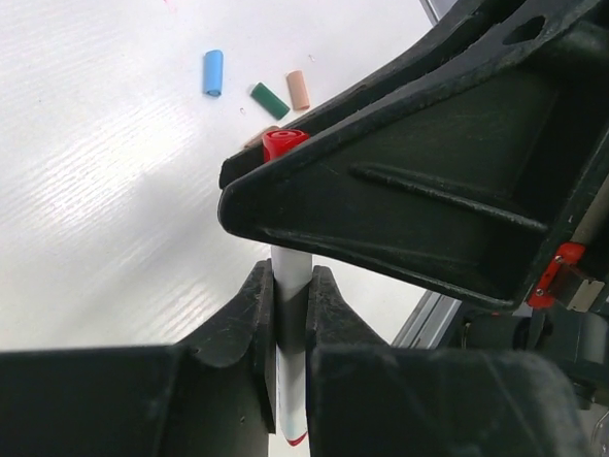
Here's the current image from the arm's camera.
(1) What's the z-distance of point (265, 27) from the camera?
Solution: 12.8 inches.
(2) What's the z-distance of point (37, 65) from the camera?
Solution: 9.1 inches.
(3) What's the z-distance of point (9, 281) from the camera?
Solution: 8.4 inches.
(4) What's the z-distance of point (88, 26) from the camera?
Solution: 9.8 inches.
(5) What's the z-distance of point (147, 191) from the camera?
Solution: 10.2 inches.
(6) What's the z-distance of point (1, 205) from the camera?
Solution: 8.4 inches.
